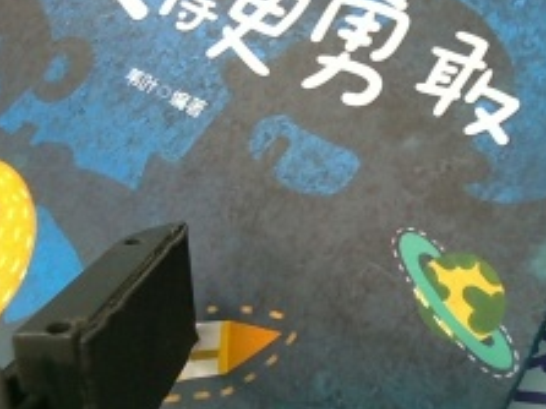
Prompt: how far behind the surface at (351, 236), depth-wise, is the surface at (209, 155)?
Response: 2.5 cm

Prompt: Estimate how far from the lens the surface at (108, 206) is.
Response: 12.4 cm

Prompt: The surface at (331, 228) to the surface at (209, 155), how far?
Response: 3.7 cm

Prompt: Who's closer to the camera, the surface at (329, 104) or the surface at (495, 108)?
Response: the surface at (495, 108)

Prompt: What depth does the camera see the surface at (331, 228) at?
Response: 9.4 cm

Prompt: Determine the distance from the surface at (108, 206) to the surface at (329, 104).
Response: 5.4 cm

